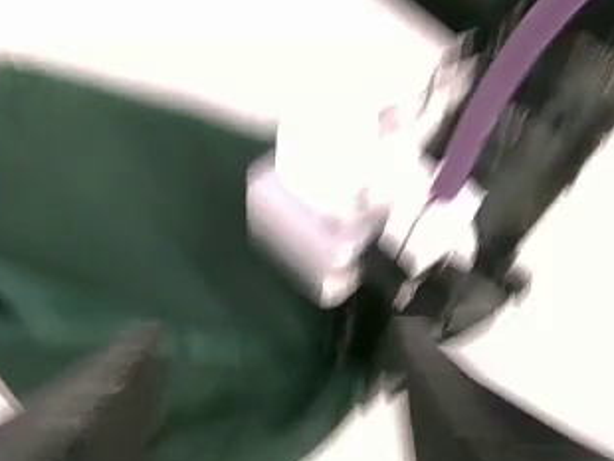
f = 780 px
Q: How do point <100, 452> and point <302, 127> compare, which is closer to the camera?
A: That would be point <100, 452>.
Q: How do point <426, 394> and point <549, 86> compare, which is closer to the camera?
A: That would be point <426, 394>.
Q: How do point <216, 380> and point <111, 458> compare, which is closer to the camera?
A: That would be point <111, 458>.
Q: How far away from the viewer does point <171, 341> sit?
A: Roughly 0.361 m.
Q: Q: distance between point <549, 86> and point <302, 127>?
A: 0.097 m or so.
Q: How far from point <426, 394> is point <171, 341>?
A: Just about 0.251 m.
